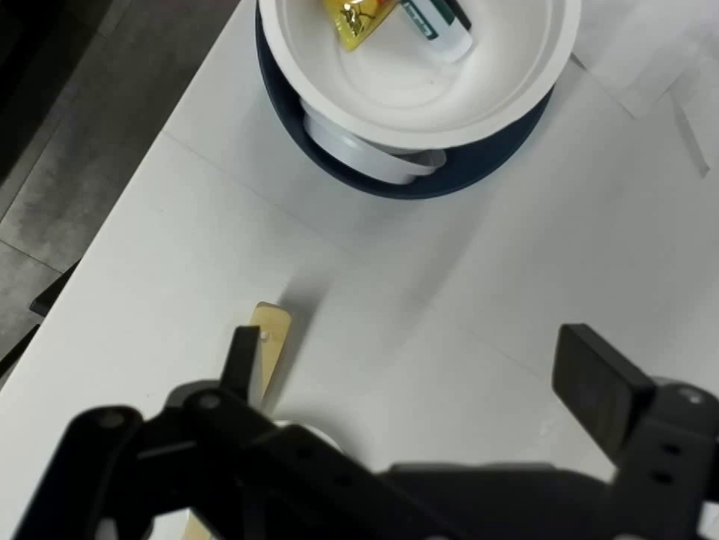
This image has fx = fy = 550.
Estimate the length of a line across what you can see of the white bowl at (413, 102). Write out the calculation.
Actual size ≈ 13.8 cm
Opposite edges: (284, 74), (559, 74)
Size in pixels = 559 - 284 = 275 px
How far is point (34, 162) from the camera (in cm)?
114.0
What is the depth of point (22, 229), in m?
1.166
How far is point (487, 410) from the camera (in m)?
0.433
